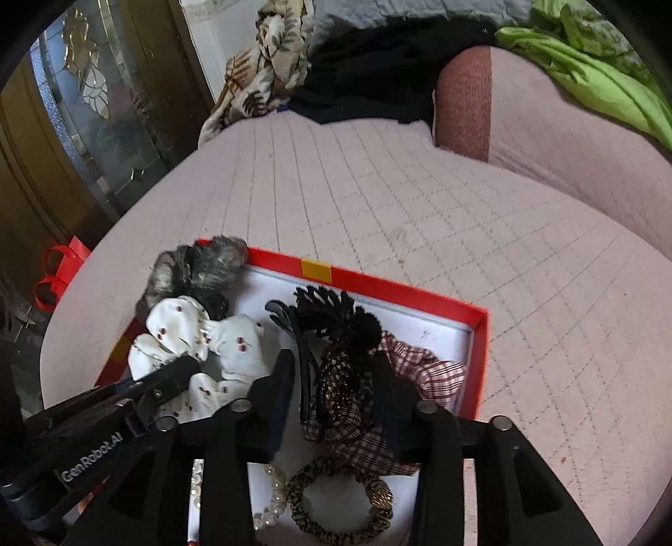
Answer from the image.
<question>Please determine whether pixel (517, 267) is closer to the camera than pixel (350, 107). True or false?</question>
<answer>true</answer>
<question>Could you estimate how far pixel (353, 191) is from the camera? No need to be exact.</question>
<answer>approx. 29 cm</answer>
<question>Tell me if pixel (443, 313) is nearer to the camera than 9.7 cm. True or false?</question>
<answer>false</answer>
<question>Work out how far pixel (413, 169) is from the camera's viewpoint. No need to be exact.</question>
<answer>approx. 31 cm</answer>
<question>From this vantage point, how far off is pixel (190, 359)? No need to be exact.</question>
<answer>approx. 13 cm</answer>
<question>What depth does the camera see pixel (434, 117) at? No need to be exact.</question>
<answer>approx. 37 cm</answer>
